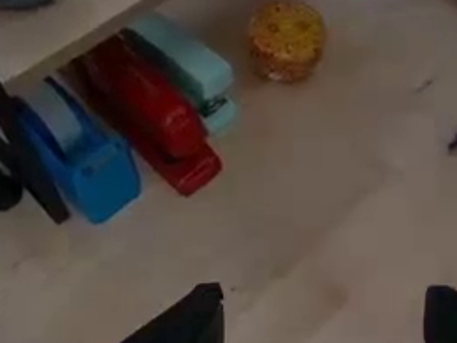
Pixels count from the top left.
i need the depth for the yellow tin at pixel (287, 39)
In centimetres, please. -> About 45.5 centimetres.
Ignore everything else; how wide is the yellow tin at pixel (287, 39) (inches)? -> About 2.4 inches.
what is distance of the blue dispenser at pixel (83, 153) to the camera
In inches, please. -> About 14.9 inches.
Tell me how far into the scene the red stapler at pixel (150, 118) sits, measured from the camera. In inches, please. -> About 15.4 inches.
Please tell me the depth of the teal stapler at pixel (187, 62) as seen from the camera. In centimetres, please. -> About 41.7 centimetres.
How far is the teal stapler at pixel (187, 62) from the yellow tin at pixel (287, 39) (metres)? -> About 0.088 metres.
